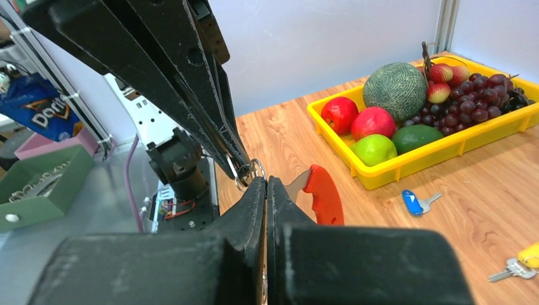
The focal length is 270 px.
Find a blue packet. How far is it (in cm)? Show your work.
Position in the image: (32, 105)
Edges: (30, 129), (54, 87)
Span in the image = √((54 - 30)² + (129 - 87)²) = 48 px
Actual span ≈ 11.9 cm
Distance from the camera = focal length × actual span / span in the image = 270 × 11.9 / 48 = 66.9 cm
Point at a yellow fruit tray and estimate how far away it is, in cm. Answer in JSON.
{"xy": [513, 122], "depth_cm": 46.0}
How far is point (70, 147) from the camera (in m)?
0.71
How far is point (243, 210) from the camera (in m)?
0.10
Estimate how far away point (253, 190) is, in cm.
12.0
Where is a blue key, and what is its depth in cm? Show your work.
Position in the image: (409, 196)
Edges: (405, 190), (418, 215)
Span in the image = √((418 - 405)² + (215 - 190)²) = 28 px
Actual span ≈ 4.4 cm
Distance from the camera = focal length × actual span / span in the image = 270 × 4.4 / 28 = 42.4 cm
